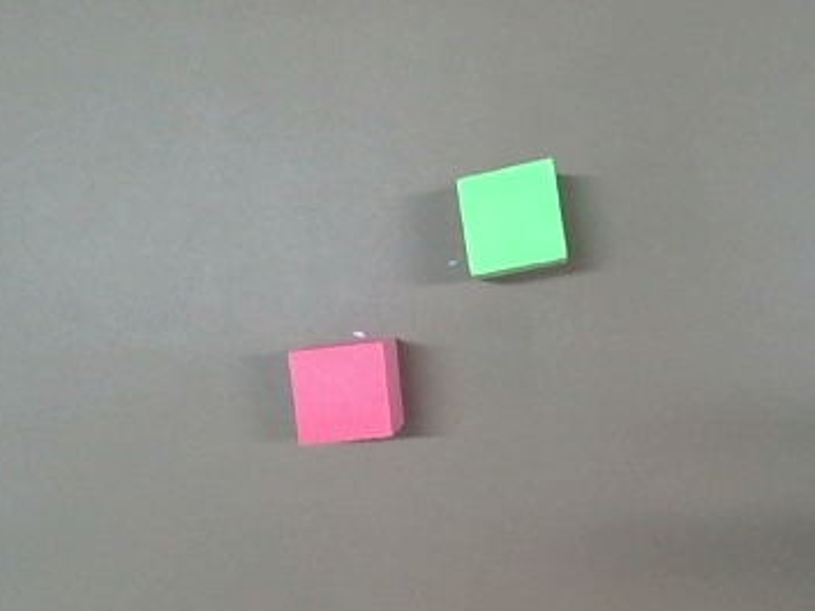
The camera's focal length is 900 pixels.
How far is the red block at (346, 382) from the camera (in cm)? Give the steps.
True span ≈ 6.2 cm
Edges: (344, 343), (351, 442)
Span in the image = √((351 - 344)² + (442 - 343)²) = 99 px
Depth = focal length · true span / span in the image = 900 · 6.2 / 99 = 56.4 cm
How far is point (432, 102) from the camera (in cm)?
59.2
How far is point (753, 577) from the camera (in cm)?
61.9
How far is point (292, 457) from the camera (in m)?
0.624
